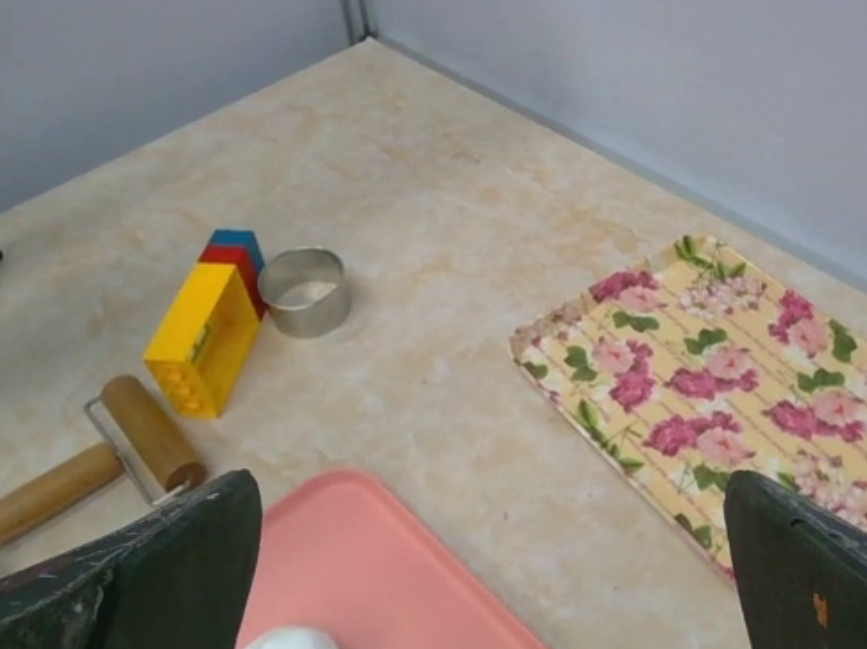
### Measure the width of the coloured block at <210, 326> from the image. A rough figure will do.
66 millimeters.

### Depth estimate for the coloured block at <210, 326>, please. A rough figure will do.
539 millimeters.

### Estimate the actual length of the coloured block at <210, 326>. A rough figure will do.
110 millimeters.

